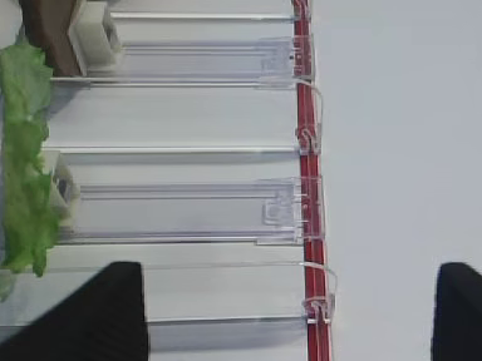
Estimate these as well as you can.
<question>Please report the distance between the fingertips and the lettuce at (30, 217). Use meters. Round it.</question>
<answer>The straight-line distance between the gripper tips and the lettuce at (30, 217) is 0.17 m.</answer>
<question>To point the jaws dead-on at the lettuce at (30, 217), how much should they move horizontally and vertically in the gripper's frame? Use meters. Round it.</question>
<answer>The sideways and vertical offset from the gripper's axis to the lettuce at (30, 217) is 0.11 m left and 0.04 m down.</answer>
